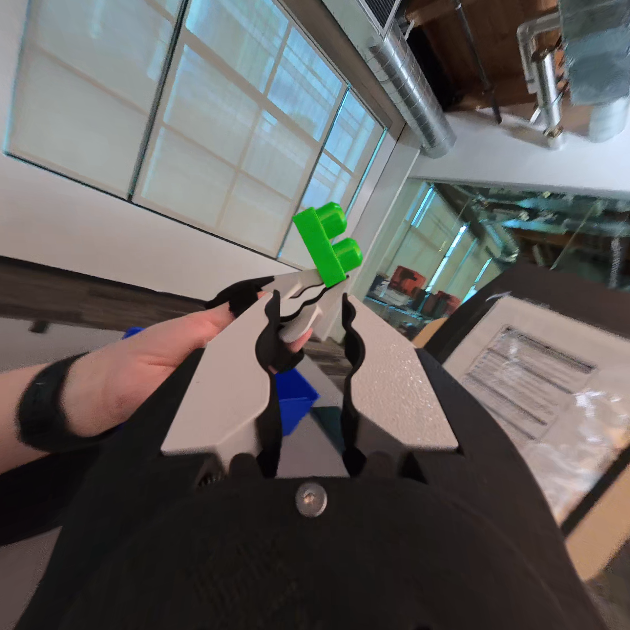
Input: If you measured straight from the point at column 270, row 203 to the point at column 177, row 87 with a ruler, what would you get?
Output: 1.19 m
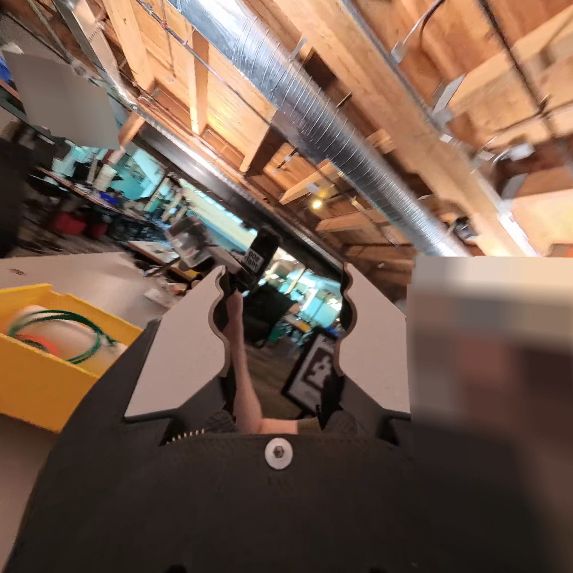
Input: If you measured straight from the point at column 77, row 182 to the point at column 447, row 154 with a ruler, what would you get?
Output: 4.64 m
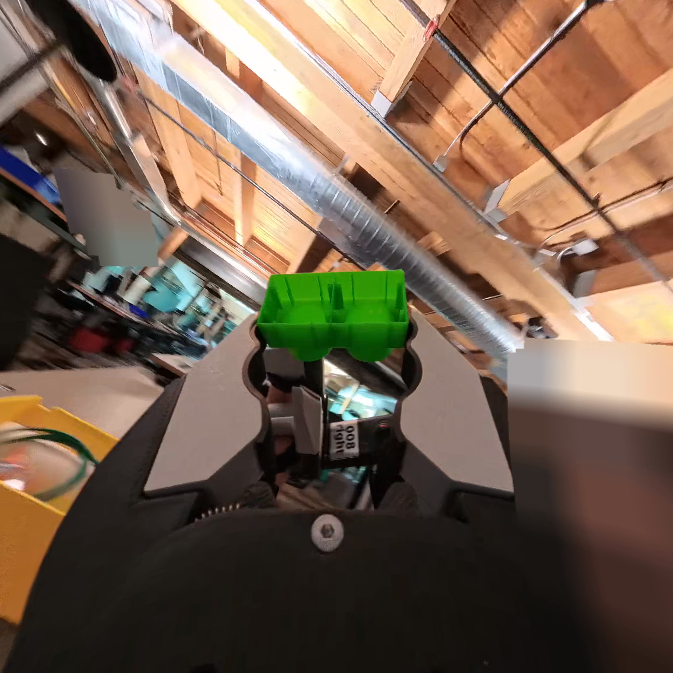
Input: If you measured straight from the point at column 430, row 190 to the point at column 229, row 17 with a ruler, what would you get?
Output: 1.82 m
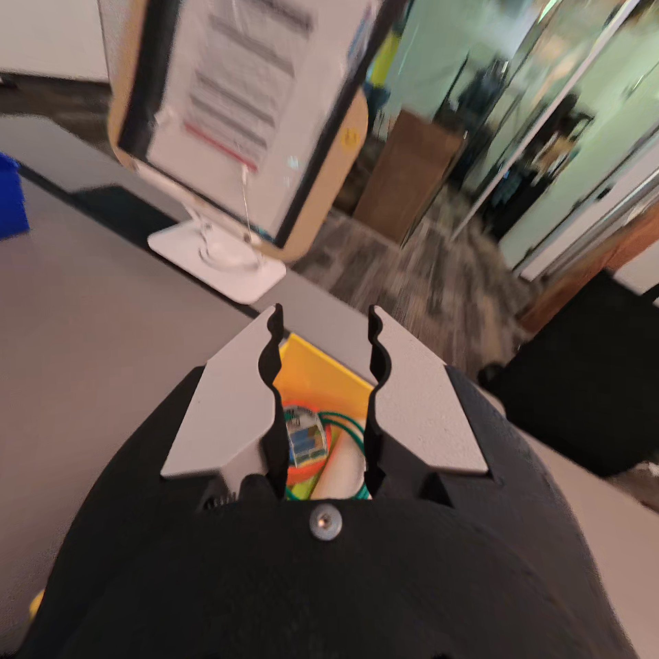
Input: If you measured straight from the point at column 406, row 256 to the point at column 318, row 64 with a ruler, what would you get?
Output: 2.56 m
